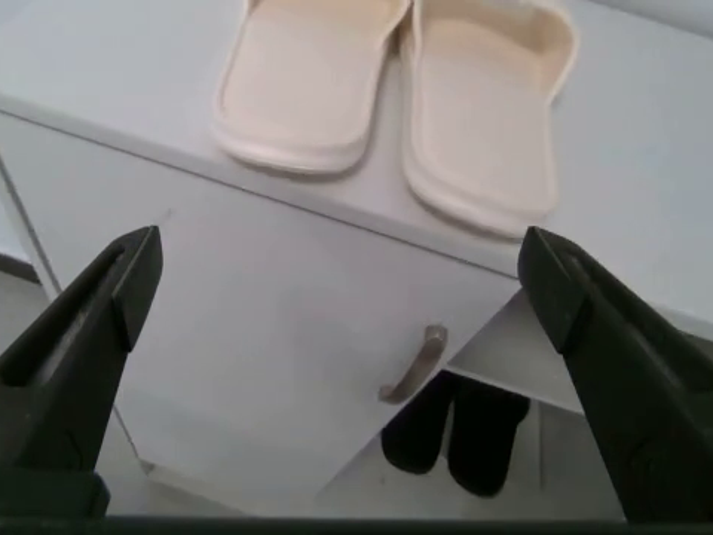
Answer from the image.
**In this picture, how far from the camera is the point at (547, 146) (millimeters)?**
The camera is 277 mm from the point at (547, 146).

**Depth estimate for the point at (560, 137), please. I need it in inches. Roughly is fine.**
Its depth is about 12 in.

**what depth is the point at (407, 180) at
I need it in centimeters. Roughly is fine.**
Close to 25 cm.

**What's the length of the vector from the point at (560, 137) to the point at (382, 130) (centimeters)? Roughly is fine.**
12 cm or so.

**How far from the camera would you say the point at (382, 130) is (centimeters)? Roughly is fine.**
About 27 cm from the camera.

